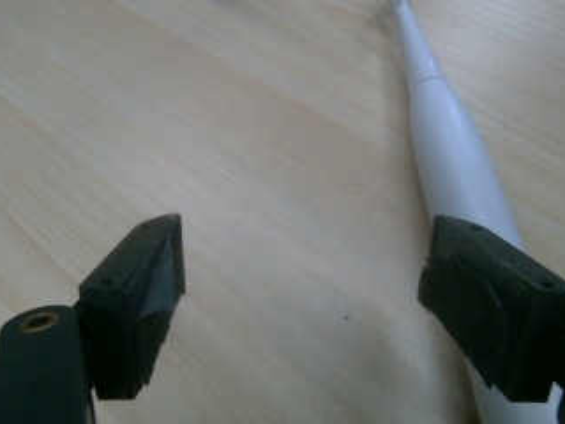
Input: Judge whether point (x=221, y=278) lies more than 19 centimetres away from the camera. Write 1 for yes and 0 for no.
Output: 0
Input: the depth at point (x=548, y=30), in cm? No need to be exact.
Output: 20 centimetres
Input: Distance of point (x=405, y=20) from the lens, in cm? No need to be exact.
Output: 19 centimetres
Input: How far does point (x=60, y=363) sit from point (x=405, y=20), in cm? No need to be exact.
Output: 20 centimetres
Input: Tell me the depth offset from point (x=362, y=336) to point (x=94, y=22). [cm] No need to be exact.
Output: 7 centimetres
Input: distance from point (x=548, y=30) to point (x=350, y=352), in cm? No need to be exact.
Output: 19 centimetres
Input: the depth at point (x=350, y=352), in cm? No need to be exact.
Output: 13 centimetres
Input: I need the actual distance from point (x=362, y=336) to point (x=94, y=22), not the on-screen one. [cm] No need to be exact.
Output: 21 centimetres
